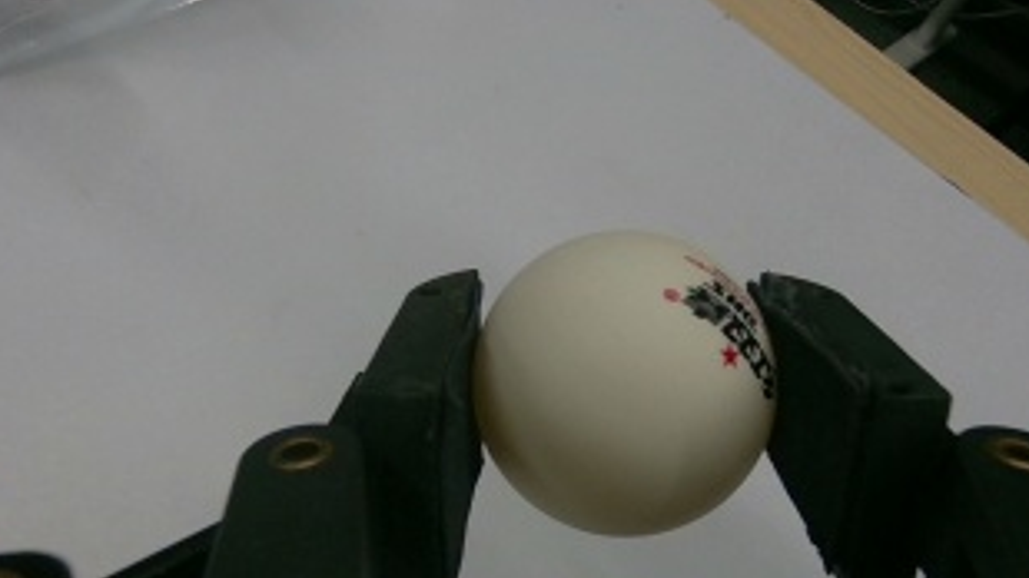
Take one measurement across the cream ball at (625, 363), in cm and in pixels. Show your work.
Physical span ~ 3.7 cm
Edges: (625, 234), (625, 536)
Span in pixels = 536 - 234 = 302 px
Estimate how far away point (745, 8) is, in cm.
41.9
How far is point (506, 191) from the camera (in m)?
0.28
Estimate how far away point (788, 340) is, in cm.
8.7
